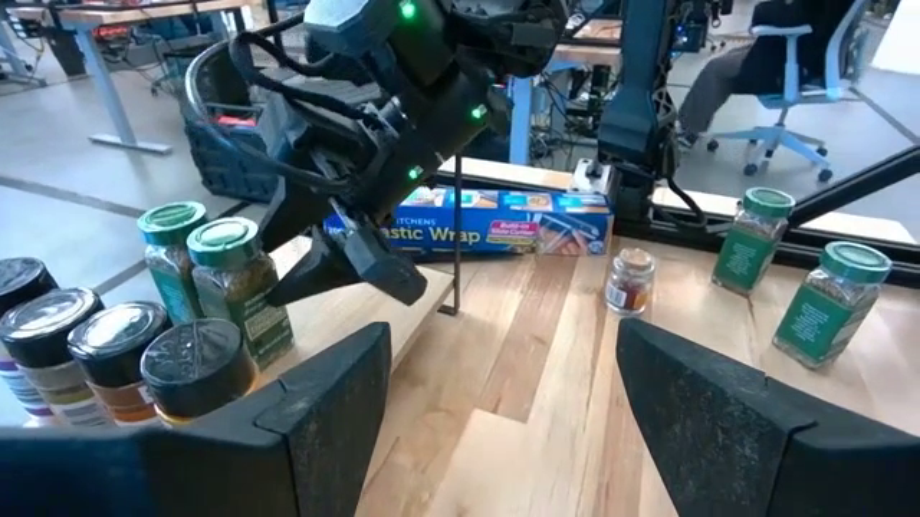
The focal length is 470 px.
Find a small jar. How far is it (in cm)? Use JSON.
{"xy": [630, 280], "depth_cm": 45.8}
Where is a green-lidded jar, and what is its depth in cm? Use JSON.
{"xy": [838, 293], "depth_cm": 37.1}
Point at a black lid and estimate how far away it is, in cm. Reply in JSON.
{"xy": [109, 339], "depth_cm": 22.7}
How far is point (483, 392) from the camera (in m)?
0.391
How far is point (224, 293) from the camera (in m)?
0.314
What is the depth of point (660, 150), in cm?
52.2
